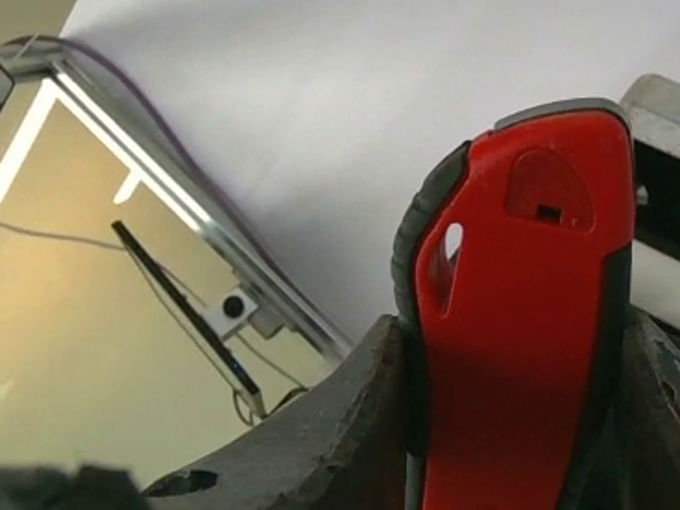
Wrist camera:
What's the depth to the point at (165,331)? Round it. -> ~1.3 metres
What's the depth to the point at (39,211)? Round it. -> ~1.3 metres
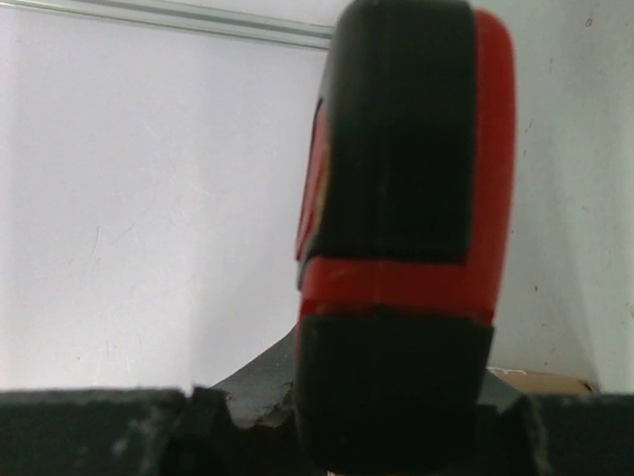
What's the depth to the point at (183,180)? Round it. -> ~0.7 metres
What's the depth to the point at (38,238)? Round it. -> ~0.7 metres
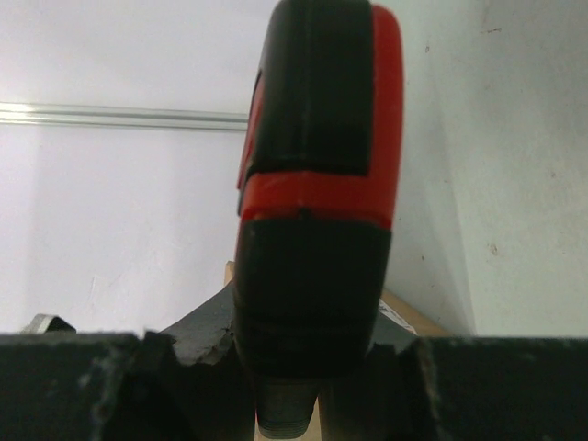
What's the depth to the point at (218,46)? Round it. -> ~0.6 metres
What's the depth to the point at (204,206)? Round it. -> ~0.8 metres
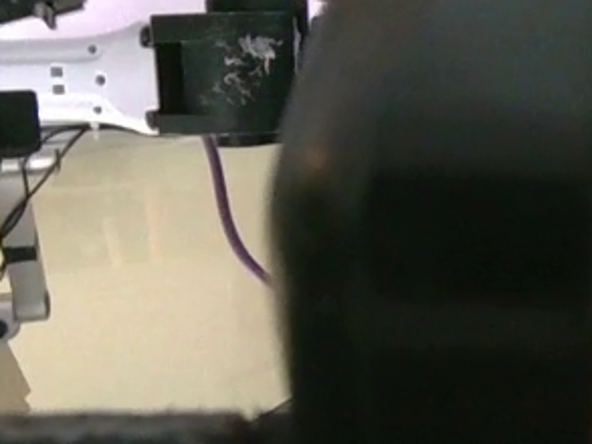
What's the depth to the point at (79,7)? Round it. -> ~0.3 metres
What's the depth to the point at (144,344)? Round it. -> ~1.5 metres
